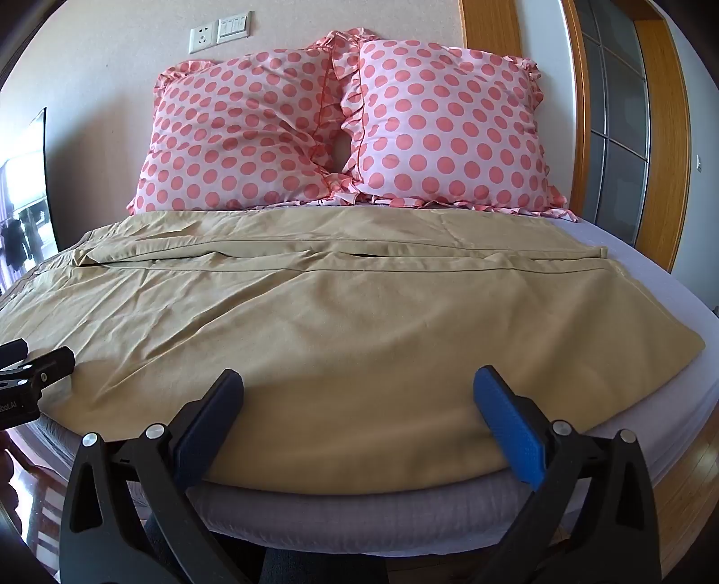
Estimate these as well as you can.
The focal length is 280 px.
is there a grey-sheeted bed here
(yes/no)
Yes
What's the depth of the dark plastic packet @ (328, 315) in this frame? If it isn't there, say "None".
None
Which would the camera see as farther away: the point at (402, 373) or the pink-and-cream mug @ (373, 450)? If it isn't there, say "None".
None
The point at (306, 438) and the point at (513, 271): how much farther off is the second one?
115 mm
